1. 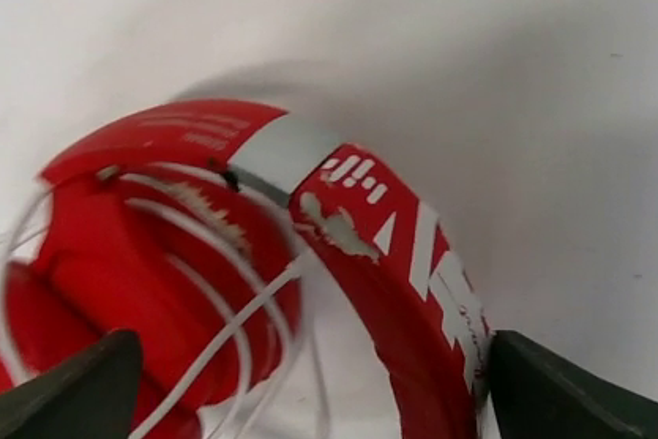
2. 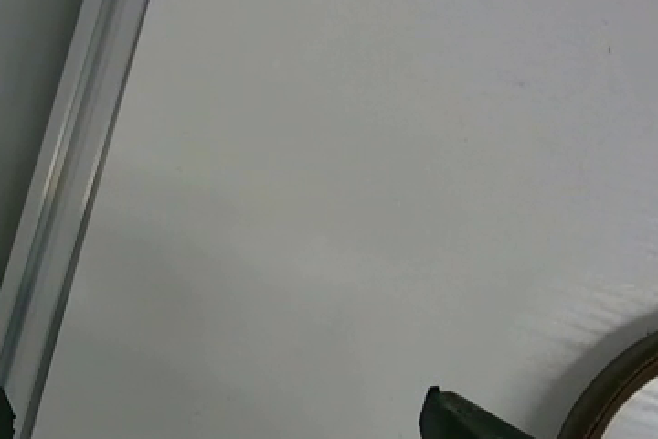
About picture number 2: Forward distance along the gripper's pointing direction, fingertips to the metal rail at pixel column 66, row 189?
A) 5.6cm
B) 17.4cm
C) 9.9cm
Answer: B
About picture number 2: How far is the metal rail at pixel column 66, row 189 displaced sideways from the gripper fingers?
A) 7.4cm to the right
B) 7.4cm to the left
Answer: B
